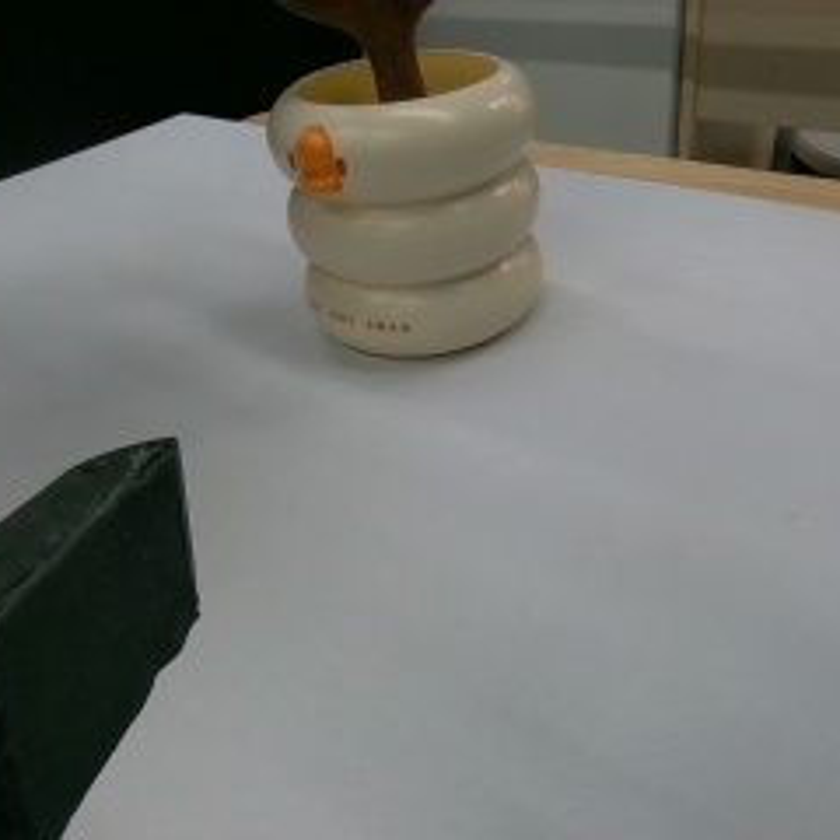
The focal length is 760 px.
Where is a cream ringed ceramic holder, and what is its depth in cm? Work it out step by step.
Location: (414, 201)
Endpoints: (399, 104), (438, 353)
Size in pixels = sqrt((438 - 399)^2 + (353 - 104)^2) = 252 px
Physical size ≈ 9.2 cm
Distance = focal length * physical size / size in pixels = 760 * 9.2 / 252 = 27.7 cm
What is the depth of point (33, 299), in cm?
39.2
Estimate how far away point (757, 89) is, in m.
1.37
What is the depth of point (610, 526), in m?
0.23
